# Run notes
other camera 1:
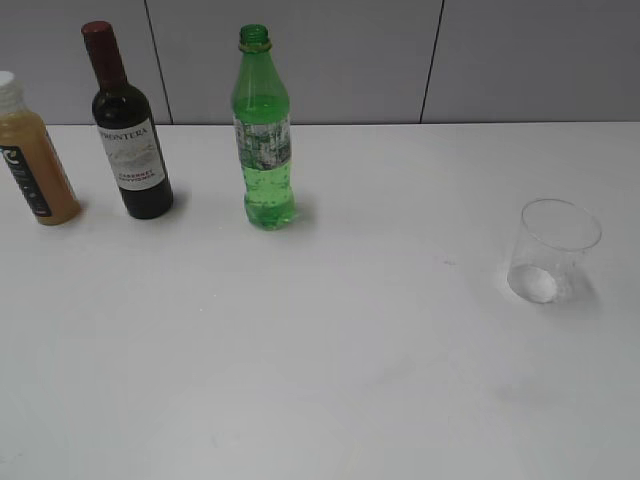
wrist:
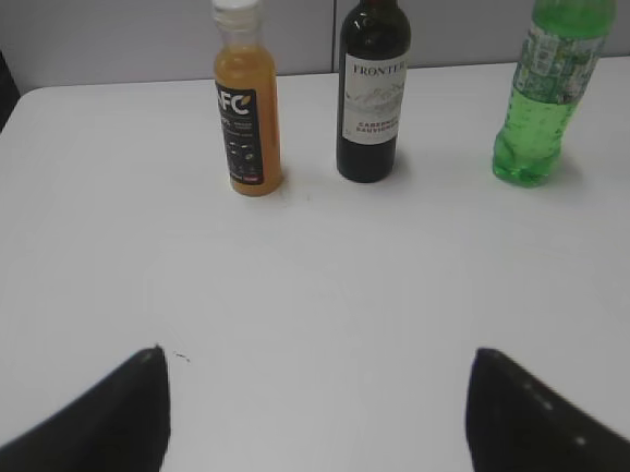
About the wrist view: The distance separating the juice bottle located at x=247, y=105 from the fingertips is 37.2 centimetres.
